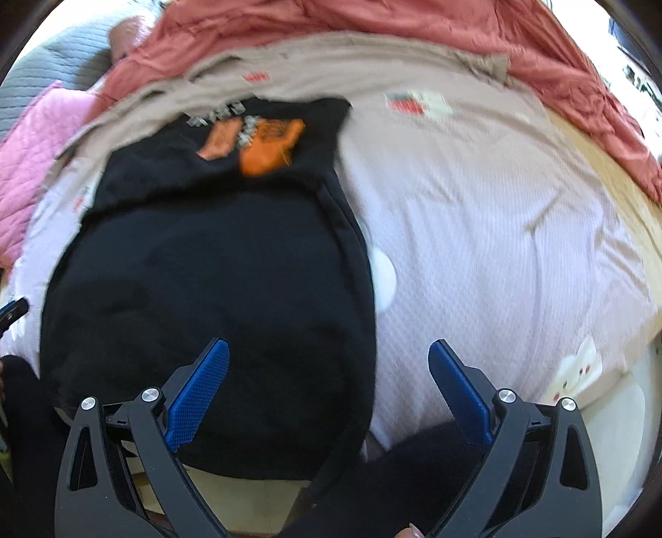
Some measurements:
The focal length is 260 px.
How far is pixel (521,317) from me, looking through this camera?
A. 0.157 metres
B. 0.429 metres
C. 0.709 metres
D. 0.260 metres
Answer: A. 0.157 metres
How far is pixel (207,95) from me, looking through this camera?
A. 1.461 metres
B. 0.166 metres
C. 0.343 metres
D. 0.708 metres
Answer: C. 0.343 metres
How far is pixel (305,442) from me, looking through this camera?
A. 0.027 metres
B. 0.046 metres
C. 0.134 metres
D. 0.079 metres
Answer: C. 0.134 metres
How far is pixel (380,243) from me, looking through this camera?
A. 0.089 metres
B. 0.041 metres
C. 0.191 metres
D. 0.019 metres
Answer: C. 0.191 metres
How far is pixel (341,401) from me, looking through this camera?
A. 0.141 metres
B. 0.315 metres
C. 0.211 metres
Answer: A. 0.141 metres
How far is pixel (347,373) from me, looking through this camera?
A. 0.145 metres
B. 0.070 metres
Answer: A. 0.145 metres
